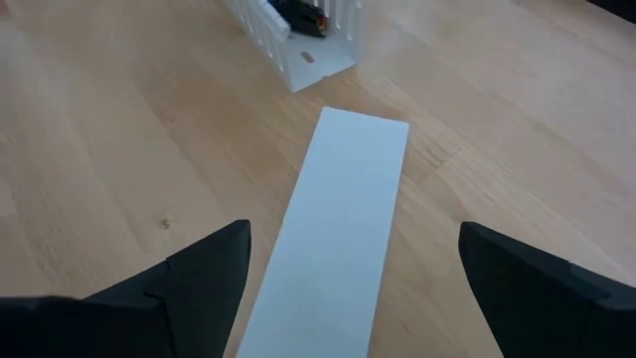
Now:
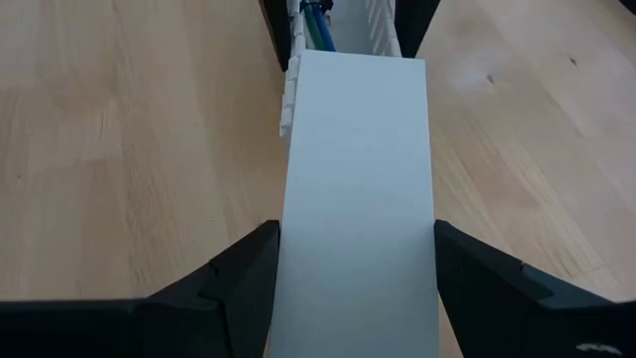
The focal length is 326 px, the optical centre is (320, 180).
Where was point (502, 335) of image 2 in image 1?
on the gripper
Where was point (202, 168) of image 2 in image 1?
[98, 198]
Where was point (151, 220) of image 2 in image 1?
[61, 260]
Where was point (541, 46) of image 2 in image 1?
out of view
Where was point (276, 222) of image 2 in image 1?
on the gripper
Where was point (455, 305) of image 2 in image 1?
on the gripper
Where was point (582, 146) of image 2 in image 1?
[432, 55]
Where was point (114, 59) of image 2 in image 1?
out of view
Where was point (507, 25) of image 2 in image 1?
out of view
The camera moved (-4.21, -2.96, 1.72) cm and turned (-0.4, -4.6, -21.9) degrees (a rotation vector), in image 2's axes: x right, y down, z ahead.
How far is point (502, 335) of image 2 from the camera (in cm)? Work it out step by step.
In image 1: it moves with the camera, so can't triangulate
Depth ≈ 6.7 cm
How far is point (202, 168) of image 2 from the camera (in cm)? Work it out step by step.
In image 1: (98, 198)
Lens distortion: small
Without the rotation = (98, 198) rotated by (0.4, 4.6, 21.9) degrees = (143, 120)
Disparity in x = 143 - 202 = -59 px
Pixels from centre = 143 - 320 = -177 px
Depth = (focal length * move right - pixels from centre * move ahead) / disparity = (326 * (-4.21) - (-177) * 1.72) / (-59) = (-1372.46 - (-304.44)) / (-59) = -1068.02 / (-59) = 18.1 cm
